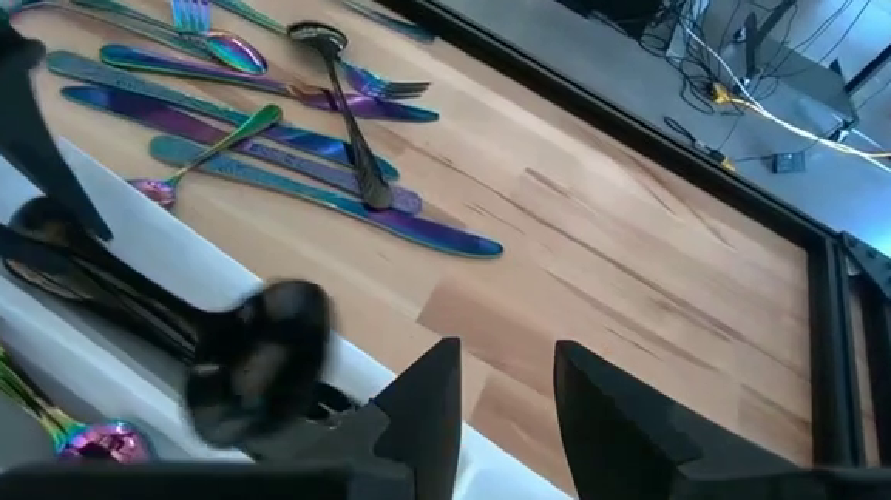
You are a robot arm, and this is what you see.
In this shot, the vertical image direction of the black spoon @ (309, 33) with respect to the rainbow spoon @ (107, 440) is up.
In distance from the camera, the rainbow spoon @ (107, 440) compared with the black spoon @ (309, 33) is closer.
from the camera's view, the black spoon @ (309, 33) is, relative to the rainbow spoon @ (107, 440), on the right.
